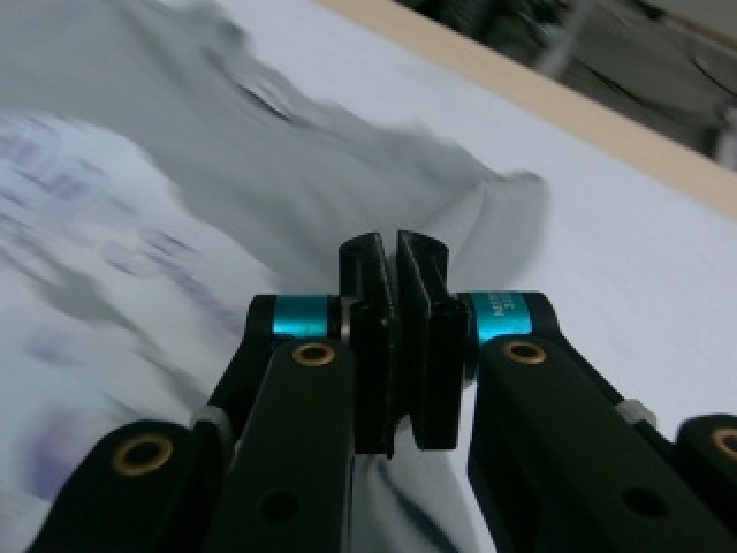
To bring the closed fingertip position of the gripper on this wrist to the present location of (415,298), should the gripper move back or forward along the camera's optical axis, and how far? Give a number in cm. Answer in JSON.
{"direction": "back", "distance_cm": 2.3}

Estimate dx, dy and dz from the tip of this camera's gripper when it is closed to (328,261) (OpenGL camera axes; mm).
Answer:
(-22, 14, -131)

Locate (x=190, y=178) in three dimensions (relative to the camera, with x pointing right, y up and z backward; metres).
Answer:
(-0.093, 0.051, -0.254)

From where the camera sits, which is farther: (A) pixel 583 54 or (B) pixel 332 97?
(A) pixel 583 54

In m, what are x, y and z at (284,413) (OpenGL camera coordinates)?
(-0.010, -0.017, -0.060)

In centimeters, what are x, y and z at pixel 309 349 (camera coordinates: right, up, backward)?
(-0.9, -1.1, -7.4)

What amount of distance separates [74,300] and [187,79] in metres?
0.161

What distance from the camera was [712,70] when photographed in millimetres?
1883

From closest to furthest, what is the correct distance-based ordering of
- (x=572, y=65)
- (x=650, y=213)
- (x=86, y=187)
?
(x=86, y=187) < (x=650, y=213) < (x=572, y=65)

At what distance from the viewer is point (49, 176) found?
23.8 cm

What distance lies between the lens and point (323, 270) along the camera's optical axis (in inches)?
9.41

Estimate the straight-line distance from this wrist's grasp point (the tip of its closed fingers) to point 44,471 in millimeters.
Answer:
142

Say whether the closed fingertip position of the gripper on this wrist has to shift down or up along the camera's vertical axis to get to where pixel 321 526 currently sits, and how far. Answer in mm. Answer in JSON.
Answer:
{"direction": "down", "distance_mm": 17}

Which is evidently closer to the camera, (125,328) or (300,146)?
(125,328)

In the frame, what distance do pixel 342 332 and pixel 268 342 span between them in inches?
0.50

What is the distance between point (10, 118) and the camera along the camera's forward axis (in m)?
0.253

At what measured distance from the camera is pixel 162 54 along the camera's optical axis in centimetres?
30.7

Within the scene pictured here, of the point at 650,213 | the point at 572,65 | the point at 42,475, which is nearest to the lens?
the point at 42,475

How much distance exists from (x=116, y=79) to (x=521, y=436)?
1.017 ft

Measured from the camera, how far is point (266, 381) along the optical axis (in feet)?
0.217

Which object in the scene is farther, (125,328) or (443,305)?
(125,328)

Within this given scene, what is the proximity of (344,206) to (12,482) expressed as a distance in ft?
0.602

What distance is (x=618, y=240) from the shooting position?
0.292 m

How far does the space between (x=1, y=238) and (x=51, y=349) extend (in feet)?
0.208

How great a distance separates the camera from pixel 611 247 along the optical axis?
28.8 cm

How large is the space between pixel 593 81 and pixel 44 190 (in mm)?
1808

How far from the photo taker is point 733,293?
286 millimetres
